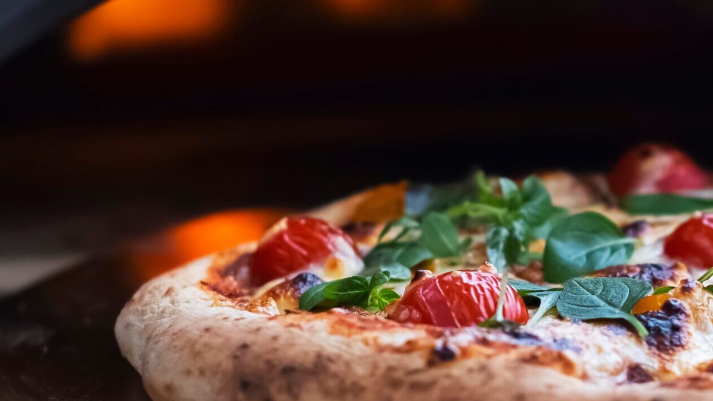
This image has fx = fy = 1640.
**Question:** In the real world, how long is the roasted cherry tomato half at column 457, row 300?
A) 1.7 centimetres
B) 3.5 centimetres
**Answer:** B)

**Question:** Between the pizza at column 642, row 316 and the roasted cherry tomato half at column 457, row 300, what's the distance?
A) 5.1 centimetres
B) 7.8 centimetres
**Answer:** A)

